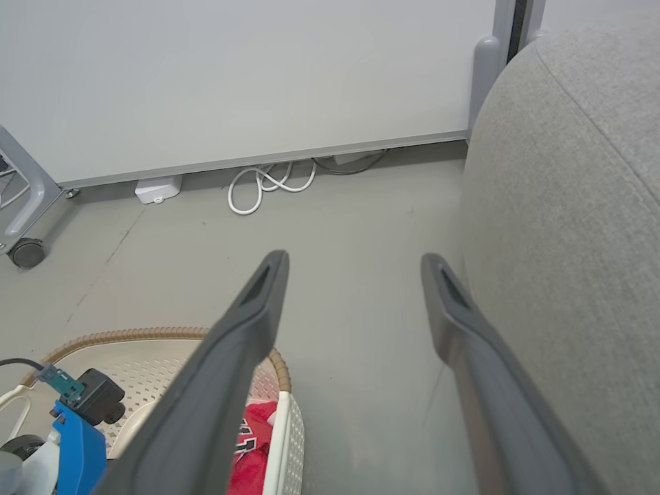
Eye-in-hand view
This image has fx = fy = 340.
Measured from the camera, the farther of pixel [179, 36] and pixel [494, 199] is pixel [179, 36].
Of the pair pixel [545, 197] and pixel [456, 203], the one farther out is pixel [456, 203].
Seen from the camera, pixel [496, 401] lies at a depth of 5.9 cm.
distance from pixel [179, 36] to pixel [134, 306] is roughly 45.9 cm
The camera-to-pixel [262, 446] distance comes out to 32.4 cm.
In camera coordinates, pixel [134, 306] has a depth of 61.6 cm.
